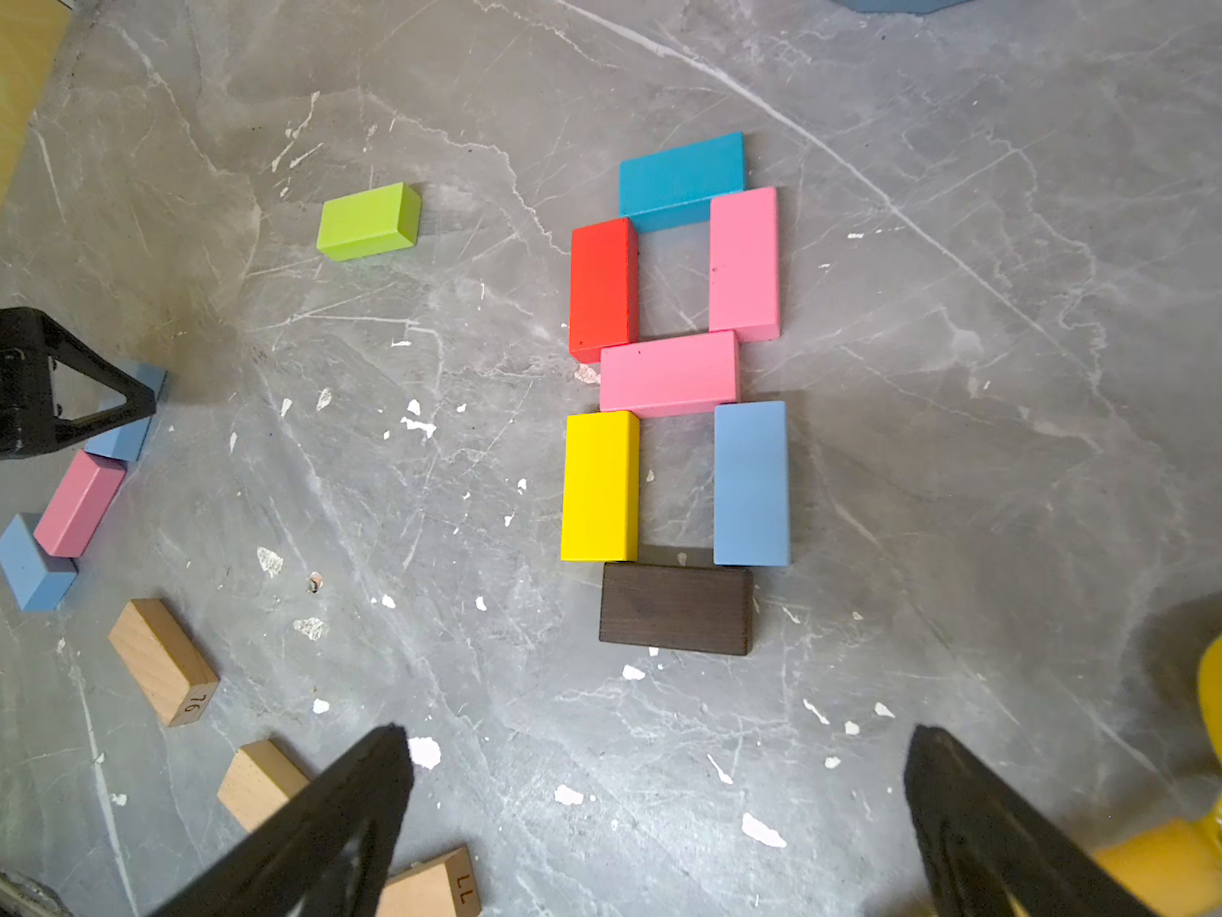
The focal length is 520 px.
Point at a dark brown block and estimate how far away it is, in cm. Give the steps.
Pixel: (675, 609)
Endpoints: (602, 604), (749, 612)
Size in pixels = sqrt((749 - 602)^2 + (612 - 604)^2) = 147 px
Actual size ≈ 5.8 cm
Depth = focal length * actual size / size in pixels = 520 * 5.8 / 147 = 20.5 cm
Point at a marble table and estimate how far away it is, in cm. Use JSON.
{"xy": [1009, 317], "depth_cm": 19.8}
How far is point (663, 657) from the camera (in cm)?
21.2
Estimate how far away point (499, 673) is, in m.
0.231
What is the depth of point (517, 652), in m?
0.231
